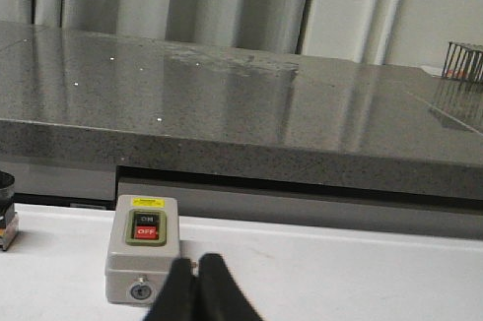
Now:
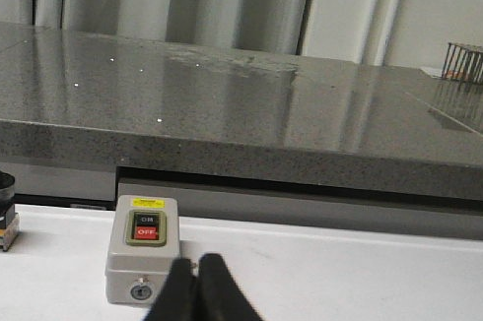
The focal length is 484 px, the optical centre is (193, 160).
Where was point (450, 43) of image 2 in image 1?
[451, 43]
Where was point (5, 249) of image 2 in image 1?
[4, 249]
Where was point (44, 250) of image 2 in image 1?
[44, 250]
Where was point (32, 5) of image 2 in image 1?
[31, 4]
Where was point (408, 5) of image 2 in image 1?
[408, 4]
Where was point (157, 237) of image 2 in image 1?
[157, 237]
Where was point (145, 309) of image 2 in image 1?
[145, 309]
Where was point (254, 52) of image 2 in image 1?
[254, 51]
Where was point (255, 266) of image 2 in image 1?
[255, 265]
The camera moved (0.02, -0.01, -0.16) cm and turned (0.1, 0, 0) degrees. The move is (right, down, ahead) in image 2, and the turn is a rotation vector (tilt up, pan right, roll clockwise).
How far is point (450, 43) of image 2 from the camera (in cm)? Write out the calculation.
Same point in image 1: (451, 43)
Lens distortion: small
Corrected for the turn = (451, 43) rotated by (-0.1, 0, 0) degrees = (451, 44)
Parallax in x = 451 − 450 = 1 px, too small to triangulate
Depth ≈ 107.8 cm
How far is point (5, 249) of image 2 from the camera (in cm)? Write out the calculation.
Same point in image 1: (4, 249)
Lens distortion: small
Corrected for the turn = (4, 249) rotated by (-0.1, 0, 0) degrees = (4, 250)
Parallax in x = 4 − 5 = -1 px, too small to triangulate
Depth ≈ 44.6 cm
